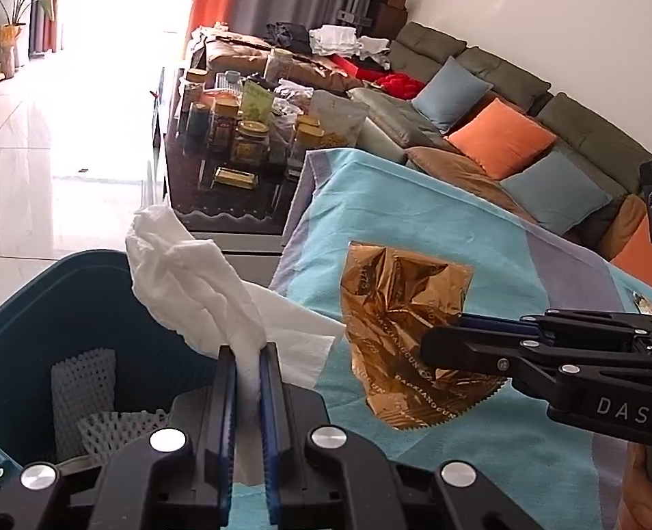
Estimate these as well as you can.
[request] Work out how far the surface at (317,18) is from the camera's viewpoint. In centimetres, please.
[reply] Looks like 322.0cm.
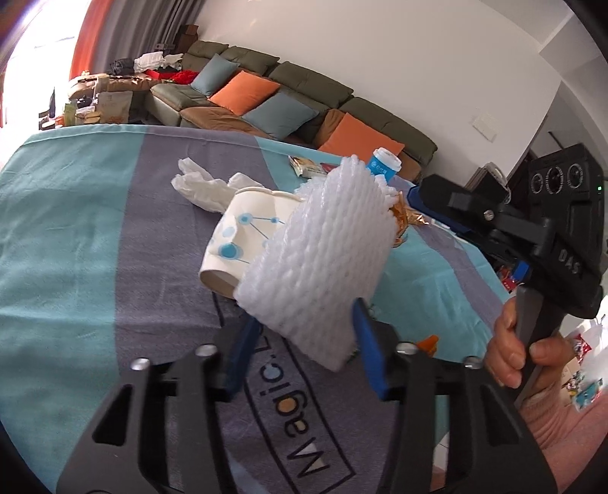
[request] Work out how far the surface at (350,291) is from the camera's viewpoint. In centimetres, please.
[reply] Looks like 12.5cm.
